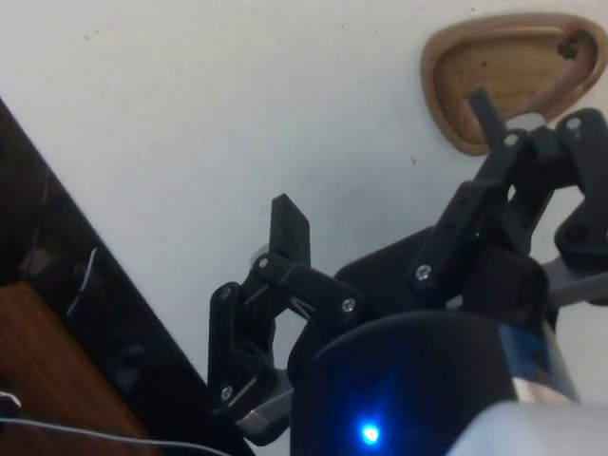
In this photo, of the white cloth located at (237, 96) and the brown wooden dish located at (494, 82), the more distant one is the white cloth.
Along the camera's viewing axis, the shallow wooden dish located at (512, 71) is 32.6 centimeters out.
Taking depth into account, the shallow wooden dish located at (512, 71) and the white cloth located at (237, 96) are 17.7 centimeters apart.
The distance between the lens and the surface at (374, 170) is 39.3 centimeters.
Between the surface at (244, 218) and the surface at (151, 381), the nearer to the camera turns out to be the surface at (244, 218).
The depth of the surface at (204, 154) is 43.2 centimeters.
